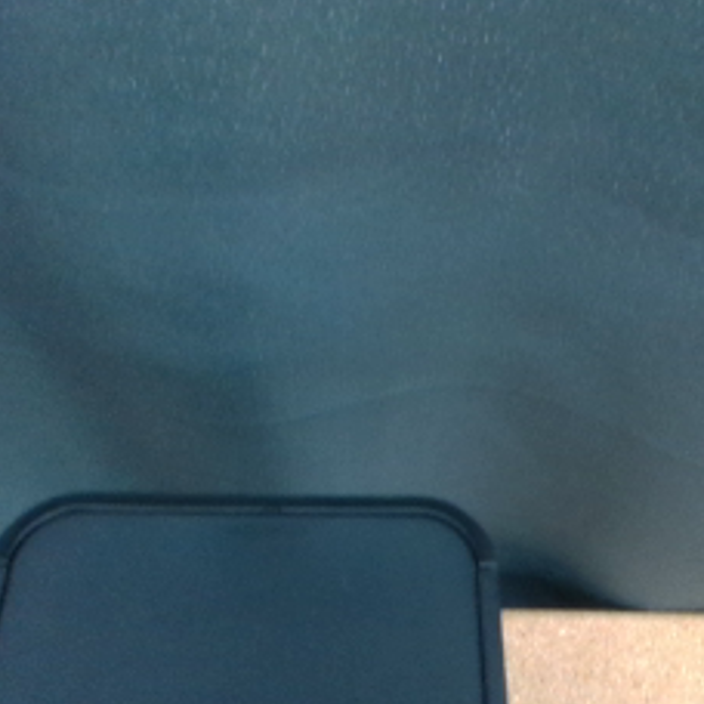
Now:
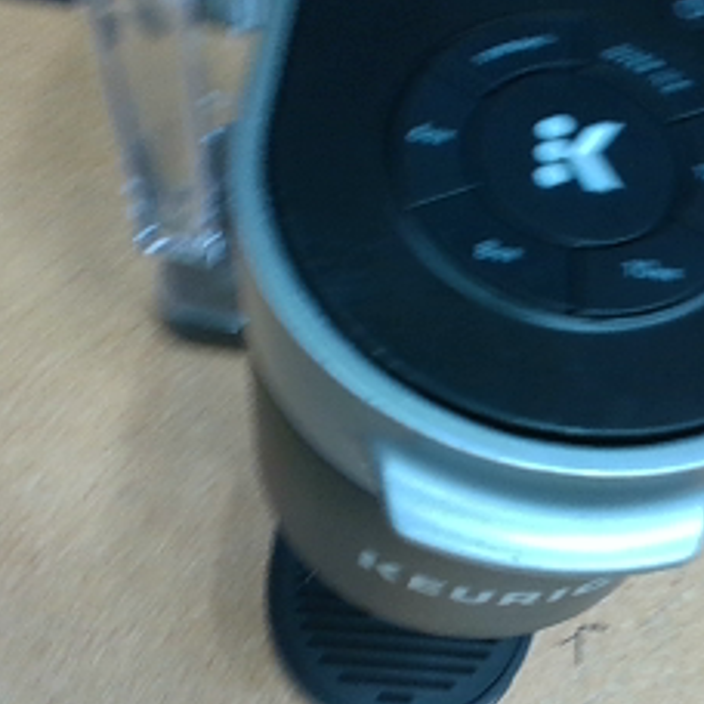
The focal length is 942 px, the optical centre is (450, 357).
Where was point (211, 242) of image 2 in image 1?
out of view
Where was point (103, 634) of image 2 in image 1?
out of view
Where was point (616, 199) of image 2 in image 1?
out of view
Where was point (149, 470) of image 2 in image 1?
out of view
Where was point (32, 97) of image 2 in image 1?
out of view
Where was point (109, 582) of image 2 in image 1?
out of view
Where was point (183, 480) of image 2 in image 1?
out of view
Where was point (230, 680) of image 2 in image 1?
out of view
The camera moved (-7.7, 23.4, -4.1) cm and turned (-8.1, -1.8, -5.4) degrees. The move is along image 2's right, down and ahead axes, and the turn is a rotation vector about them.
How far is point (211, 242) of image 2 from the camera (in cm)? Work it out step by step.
Same point in image 1: out of view, so can't triangulate
Depth ≈ 32.8 cm
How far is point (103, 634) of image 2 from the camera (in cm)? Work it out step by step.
Same point in image 1: out of view, so can't triangulate
Depth ≈ 41.1 cm
